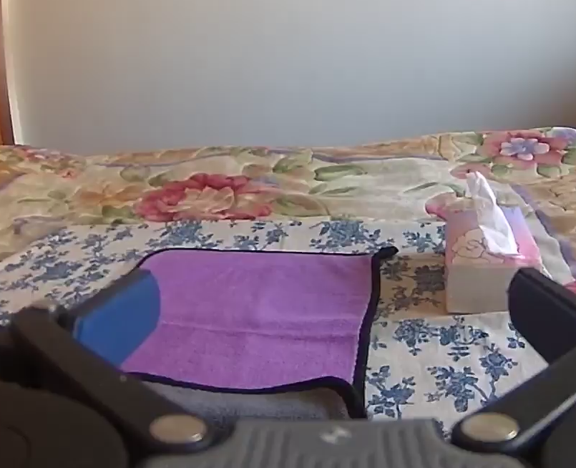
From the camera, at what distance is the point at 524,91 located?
1662 mm

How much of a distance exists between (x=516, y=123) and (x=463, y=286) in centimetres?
146.7

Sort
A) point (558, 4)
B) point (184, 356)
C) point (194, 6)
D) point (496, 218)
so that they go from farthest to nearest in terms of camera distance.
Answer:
1. point (194, 6)
2. point (558, 4)
3. point (496, 218)
4. point (184, 356)

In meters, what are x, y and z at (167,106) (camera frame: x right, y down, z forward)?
(-0.454, -0.462, 1.908)

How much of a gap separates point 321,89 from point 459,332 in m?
1.469

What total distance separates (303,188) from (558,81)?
3.982 ft

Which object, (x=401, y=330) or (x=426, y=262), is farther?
(x=426, y=262)

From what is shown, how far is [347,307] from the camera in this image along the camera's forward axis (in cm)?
50.1

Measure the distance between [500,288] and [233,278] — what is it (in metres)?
0.279

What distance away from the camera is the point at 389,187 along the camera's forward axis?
2.975 feet

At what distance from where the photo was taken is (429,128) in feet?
5.821

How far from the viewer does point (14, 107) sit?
6.576 ft

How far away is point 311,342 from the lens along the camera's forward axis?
446 millimetres

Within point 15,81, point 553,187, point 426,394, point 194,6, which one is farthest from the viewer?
point 15,81

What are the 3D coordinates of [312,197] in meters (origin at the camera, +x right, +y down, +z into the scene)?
(0.041, -0.062, 0.905)

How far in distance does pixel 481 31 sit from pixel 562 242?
4.056ft

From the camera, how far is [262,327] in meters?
0.476

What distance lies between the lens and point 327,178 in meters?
0.984

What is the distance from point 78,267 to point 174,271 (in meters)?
0.135

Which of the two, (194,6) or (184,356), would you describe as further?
(194,6)

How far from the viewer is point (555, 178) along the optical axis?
2.828 ft

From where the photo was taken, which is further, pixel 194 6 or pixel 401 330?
pixel 194 6

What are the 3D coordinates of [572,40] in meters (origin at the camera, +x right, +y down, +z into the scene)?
(0.986, -0.647, 1.557)
